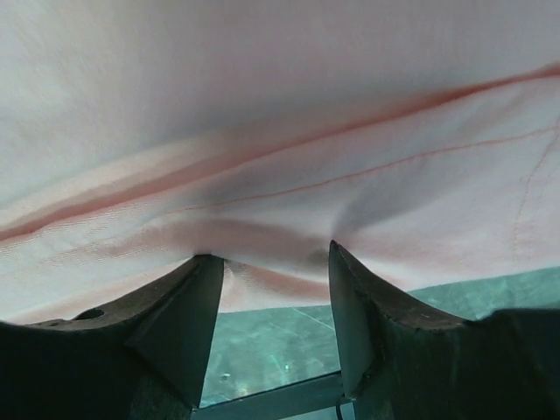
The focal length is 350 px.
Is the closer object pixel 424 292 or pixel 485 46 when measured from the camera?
pixel 485 46

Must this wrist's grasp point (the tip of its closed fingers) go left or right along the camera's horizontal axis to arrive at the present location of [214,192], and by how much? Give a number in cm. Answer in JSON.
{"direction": "left", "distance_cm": 2.0}

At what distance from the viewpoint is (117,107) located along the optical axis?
0.315 feet

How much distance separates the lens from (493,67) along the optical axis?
10.2 centimetres

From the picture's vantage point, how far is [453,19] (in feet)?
0.291

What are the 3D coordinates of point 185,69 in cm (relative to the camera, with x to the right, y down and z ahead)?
(-2.7, -3.7, 9.1)

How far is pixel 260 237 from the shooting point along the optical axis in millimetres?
142

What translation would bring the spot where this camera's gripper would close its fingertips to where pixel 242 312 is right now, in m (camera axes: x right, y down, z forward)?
(-0.021, 0.043, 0.053)

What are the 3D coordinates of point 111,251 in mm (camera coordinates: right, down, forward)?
(-69, 17, 135)

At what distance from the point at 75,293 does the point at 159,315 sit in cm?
10.2

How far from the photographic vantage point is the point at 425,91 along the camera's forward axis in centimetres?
10.6

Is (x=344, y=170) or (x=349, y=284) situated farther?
(x=344, y=170)

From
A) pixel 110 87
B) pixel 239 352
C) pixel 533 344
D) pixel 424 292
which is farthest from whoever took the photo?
pixel 239 352

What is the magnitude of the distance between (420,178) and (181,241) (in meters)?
0.095

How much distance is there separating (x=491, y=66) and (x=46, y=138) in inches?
5.29

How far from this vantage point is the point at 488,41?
0.096m

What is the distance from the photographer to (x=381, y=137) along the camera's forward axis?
11.5 cm

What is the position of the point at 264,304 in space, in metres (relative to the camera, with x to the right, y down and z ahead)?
(-0.011, 0.049, 0.177)

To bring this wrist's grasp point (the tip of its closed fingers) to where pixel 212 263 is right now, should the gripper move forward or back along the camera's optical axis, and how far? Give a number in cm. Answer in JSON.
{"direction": "back", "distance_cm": 2.3}

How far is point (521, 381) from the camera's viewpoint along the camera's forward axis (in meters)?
0.031

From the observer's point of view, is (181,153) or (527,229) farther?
(527,229)

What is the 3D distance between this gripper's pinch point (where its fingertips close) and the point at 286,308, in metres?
0.068

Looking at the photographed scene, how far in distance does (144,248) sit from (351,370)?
90mm

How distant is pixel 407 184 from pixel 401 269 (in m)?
0.061

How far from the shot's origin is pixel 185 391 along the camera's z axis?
9.4cm

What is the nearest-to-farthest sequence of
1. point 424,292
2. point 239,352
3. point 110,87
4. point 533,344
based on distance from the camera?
point 533,344
point 110,87
point 424,292
point 239,352

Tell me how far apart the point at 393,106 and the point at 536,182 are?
3.07 inches
